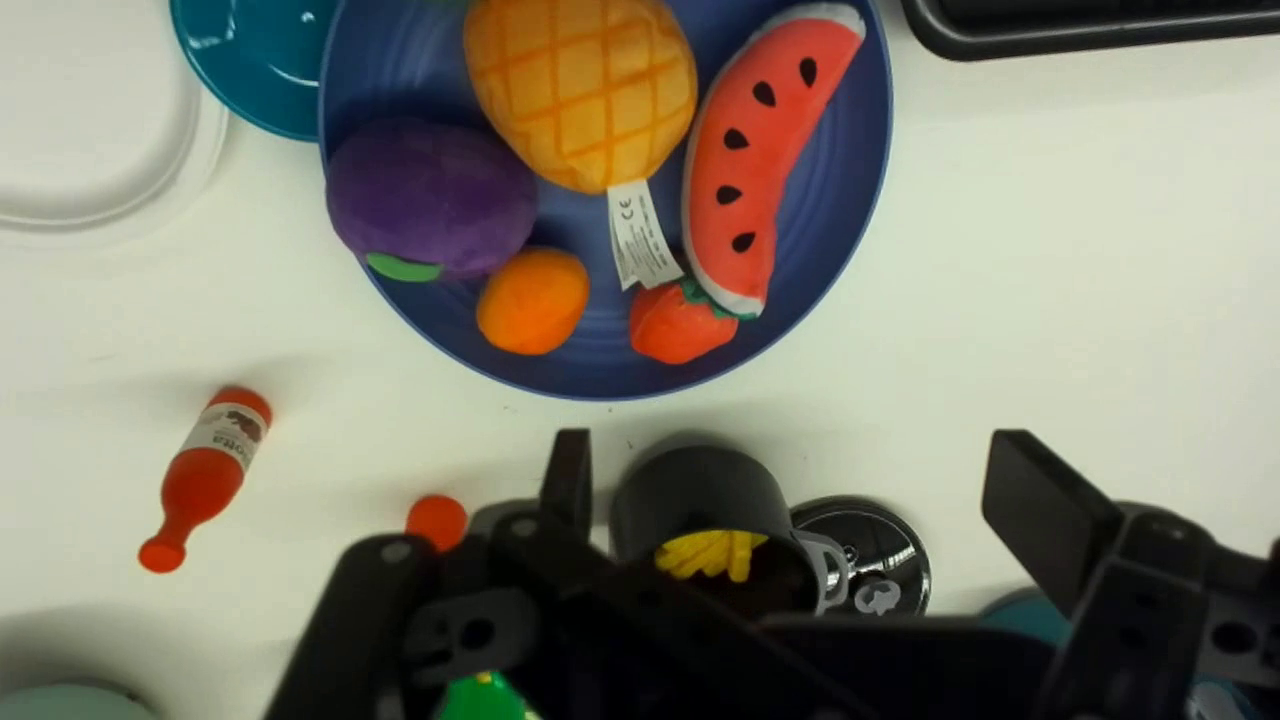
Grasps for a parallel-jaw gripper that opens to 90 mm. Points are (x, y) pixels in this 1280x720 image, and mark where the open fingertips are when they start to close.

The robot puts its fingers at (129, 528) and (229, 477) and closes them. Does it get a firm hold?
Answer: Yes

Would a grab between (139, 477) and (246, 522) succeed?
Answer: Yes

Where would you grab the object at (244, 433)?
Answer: [[155, 477], [228, 537]]

